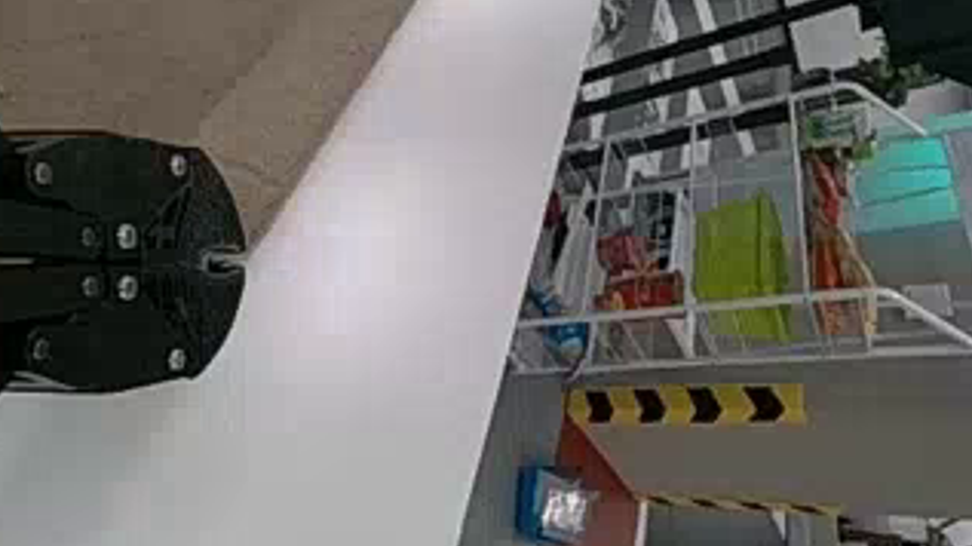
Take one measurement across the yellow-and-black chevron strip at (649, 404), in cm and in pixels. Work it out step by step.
Physical size ≈ 79.8 cm
Edges: (568, 404), (801, 404)
Size in the image = 801 - 568 = 233 px
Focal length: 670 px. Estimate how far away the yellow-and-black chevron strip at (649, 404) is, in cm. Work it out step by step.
Depth = focal length * physical size / size in the image = 670 * 79.8 / 233 = 229.5 cm
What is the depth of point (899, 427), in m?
2.003
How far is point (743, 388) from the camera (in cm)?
216.0
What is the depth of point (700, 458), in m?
2.489
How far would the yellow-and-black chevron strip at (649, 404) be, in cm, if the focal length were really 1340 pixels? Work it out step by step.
Depth = focal length * physical size / size in the image = 1340 * 79.8 / 233 = 458.9 cm
